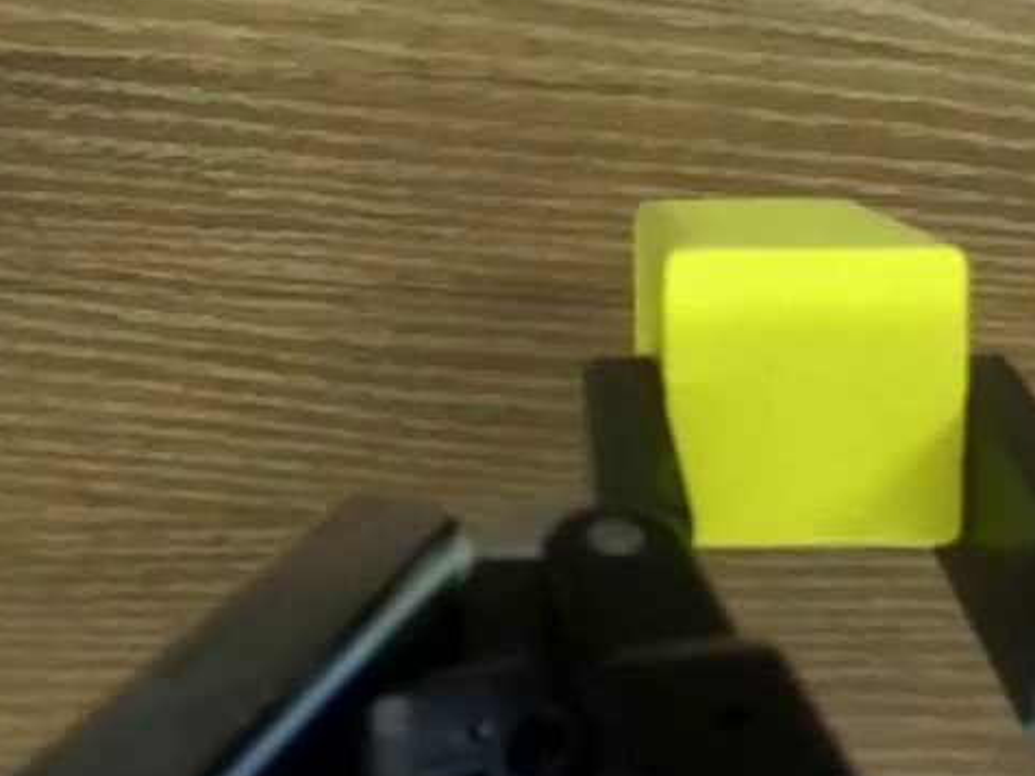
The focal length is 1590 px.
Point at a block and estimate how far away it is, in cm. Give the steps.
Position in the image: (801, 298)
Edge pixels: (662, 374), (966, 370)
Size in pixels = sqrt((966 - 662)^2 + (374 - 370)^2) = 304 px
Physical size ≈ 3.0 cm
Depth = focal length * physical size / size in pixels = 1590 * 3.0 / 304 = 15.7 cm
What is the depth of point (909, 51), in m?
0.263
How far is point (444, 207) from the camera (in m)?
0.267
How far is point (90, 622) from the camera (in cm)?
28.0
